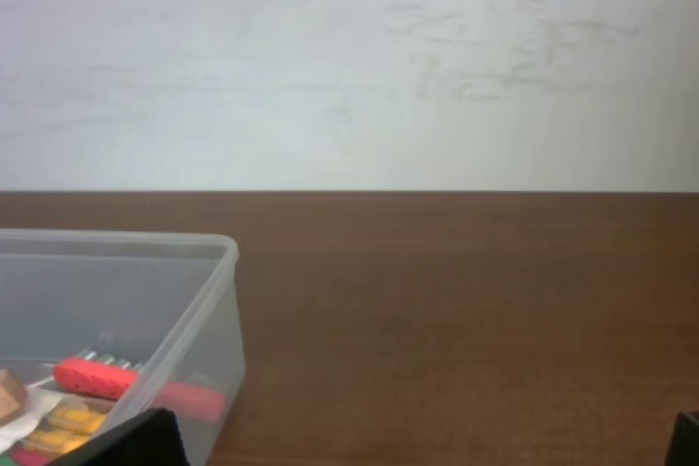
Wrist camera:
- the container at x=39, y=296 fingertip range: 34.2 centimeters.
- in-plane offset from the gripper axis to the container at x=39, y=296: 25.0 centimeters to the left / 9.4 centimeters down.
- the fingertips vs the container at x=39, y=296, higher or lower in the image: Lower.
